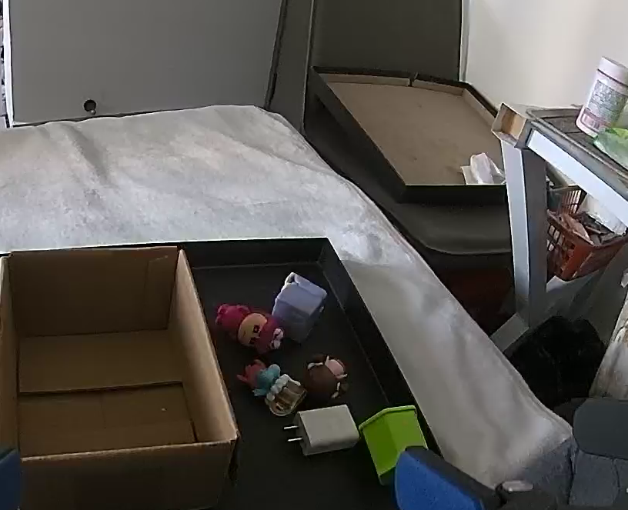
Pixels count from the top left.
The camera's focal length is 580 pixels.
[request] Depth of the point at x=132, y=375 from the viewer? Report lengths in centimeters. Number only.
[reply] 44.0
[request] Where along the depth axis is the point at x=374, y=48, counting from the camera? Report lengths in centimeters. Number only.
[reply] 107.6
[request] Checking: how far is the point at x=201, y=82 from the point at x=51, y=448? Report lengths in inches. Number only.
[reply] 65.2
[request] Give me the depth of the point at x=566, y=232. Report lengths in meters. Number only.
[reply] 0.748
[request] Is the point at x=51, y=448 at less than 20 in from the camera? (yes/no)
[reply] Yes
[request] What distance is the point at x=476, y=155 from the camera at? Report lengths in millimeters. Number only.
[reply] 954
